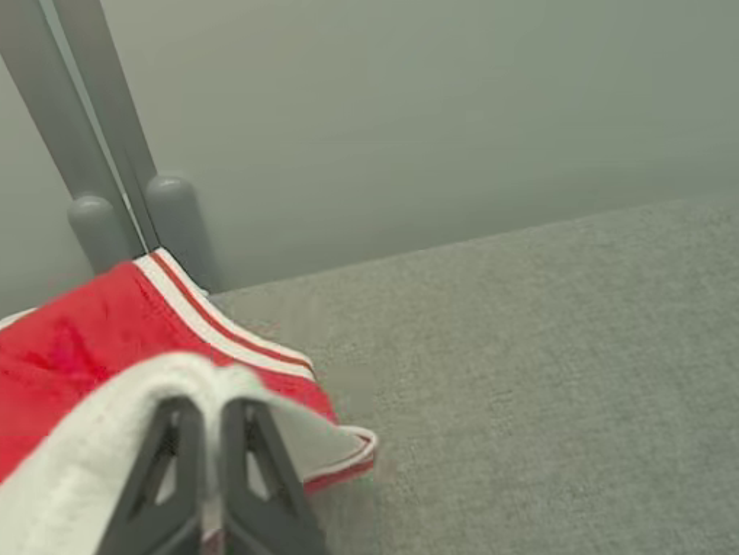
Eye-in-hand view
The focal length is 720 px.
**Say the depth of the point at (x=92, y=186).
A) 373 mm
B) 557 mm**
B

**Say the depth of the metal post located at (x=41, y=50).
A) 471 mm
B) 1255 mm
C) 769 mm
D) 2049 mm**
A

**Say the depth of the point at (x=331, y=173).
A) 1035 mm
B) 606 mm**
B

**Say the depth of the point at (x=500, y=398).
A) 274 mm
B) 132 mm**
A

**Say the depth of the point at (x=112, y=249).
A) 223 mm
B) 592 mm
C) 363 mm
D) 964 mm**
B

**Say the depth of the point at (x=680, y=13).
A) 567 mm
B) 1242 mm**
A

